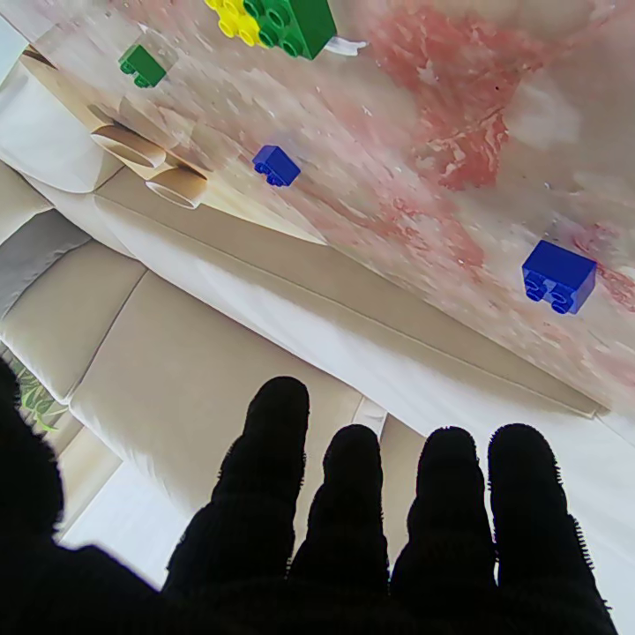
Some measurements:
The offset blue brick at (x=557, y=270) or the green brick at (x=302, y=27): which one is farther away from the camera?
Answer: That's the offset blue brick.
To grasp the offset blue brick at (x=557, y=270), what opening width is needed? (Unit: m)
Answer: Somewhere near 0.036m.
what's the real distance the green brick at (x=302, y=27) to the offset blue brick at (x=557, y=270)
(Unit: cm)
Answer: Roughly 17.2cm in a straight line.
